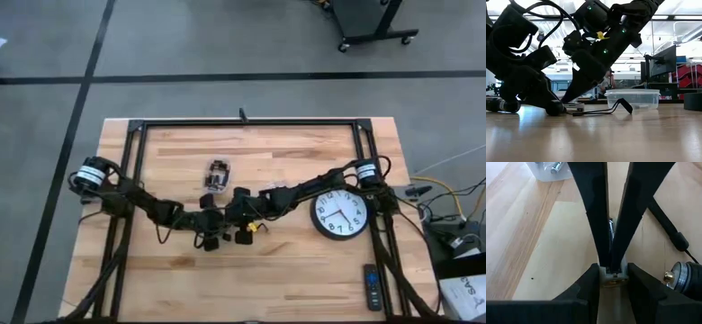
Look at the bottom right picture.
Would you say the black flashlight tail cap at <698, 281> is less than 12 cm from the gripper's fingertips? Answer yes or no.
Yes.

